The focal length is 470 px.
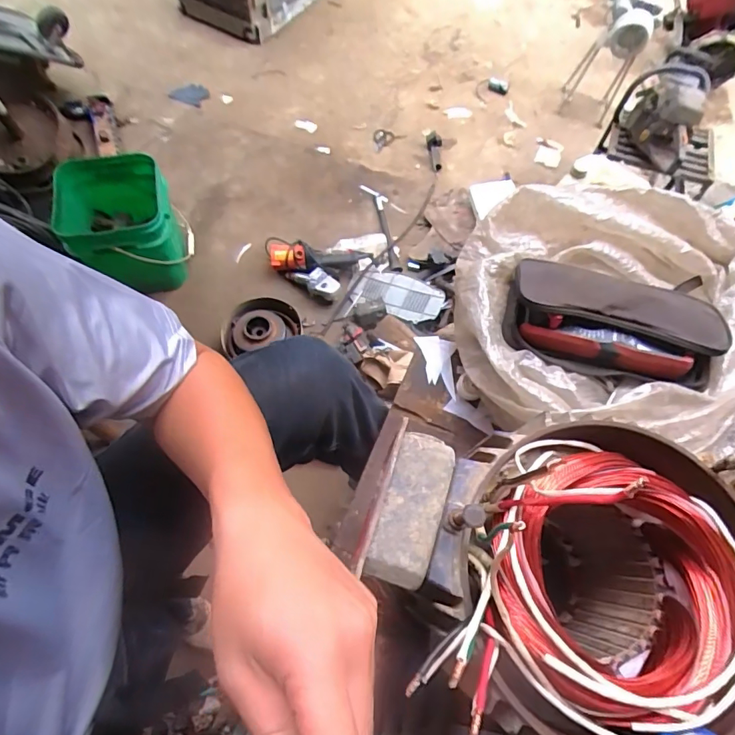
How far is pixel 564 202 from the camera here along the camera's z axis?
23.43 inches

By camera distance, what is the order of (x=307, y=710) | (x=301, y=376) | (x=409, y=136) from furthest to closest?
1. (x=409, y=136)
2. (x=301, y=376)
3. (x=307, y=710)

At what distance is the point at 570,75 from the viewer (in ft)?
6.786

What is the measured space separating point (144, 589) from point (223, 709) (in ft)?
2.866

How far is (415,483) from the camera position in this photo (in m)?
0.339

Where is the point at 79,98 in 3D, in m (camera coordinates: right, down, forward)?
(-1.295, -1.213, 2.106)

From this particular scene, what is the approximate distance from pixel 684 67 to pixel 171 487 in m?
1.899

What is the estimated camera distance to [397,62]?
2.459m

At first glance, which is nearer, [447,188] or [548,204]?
[548,204]

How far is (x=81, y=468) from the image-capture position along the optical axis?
33.8 centimetres

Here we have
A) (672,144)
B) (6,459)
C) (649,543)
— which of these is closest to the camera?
(6,459)

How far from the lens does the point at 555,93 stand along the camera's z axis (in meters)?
2.139

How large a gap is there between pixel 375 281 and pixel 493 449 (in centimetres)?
135.1

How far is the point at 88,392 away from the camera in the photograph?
315 millimetres

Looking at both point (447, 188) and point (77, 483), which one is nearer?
point (77, 483)

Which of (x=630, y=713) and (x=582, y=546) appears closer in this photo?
(x=630, y=713)

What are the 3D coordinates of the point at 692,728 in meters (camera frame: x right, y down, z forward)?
(0.197, 0.219, 0.283)

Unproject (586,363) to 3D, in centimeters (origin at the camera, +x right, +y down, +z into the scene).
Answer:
(25.7, -0.5, 54.5)

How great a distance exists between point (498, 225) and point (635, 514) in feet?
1.332

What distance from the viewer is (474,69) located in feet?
7.508

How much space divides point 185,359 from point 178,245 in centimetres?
142.9

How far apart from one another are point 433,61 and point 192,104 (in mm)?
1247

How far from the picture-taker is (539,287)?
543mm
